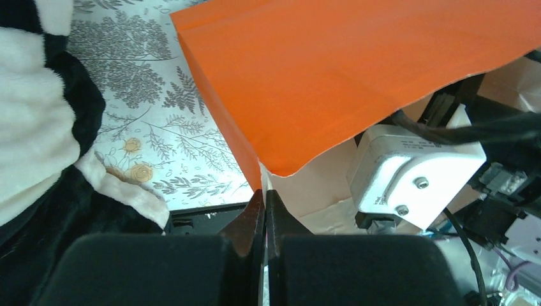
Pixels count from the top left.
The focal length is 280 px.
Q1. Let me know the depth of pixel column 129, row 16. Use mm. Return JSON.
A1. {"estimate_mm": 309}

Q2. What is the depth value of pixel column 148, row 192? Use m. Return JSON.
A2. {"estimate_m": 0.348}

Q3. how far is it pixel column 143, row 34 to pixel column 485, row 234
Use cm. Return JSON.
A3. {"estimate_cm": 59.3}

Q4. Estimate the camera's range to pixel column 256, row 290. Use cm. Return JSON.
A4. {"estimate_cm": 6.1}

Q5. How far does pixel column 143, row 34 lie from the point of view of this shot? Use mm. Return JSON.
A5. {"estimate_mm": 319}

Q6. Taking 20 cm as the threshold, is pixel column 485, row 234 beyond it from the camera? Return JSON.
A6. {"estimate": true}

